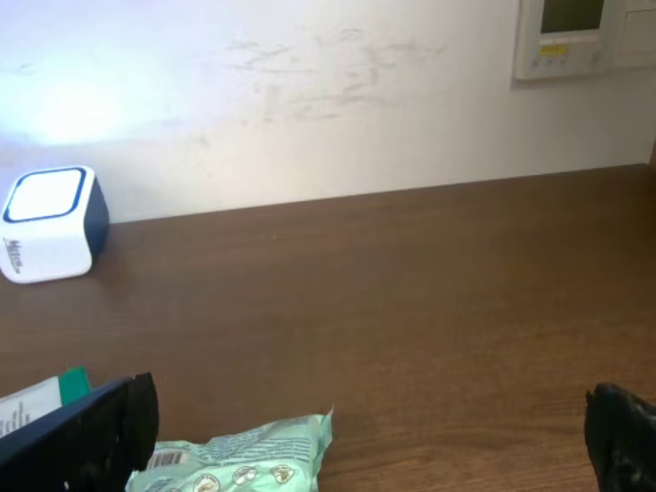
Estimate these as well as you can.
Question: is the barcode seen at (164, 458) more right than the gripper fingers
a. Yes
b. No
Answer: b

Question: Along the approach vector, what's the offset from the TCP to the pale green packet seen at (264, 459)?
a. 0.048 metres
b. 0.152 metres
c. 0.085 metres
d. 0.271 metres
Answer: c

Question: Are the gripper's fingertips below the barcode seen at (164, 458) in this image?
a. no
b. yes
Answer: a

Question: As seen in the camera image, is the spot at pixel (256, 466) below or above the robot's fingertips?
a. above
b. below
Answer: b

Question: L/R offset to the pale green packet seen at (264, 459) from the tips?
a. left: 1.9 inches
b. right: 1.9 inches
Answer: a

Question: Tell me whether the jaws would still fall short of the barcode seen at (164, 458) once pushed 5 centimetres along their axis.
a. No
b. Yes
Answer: b

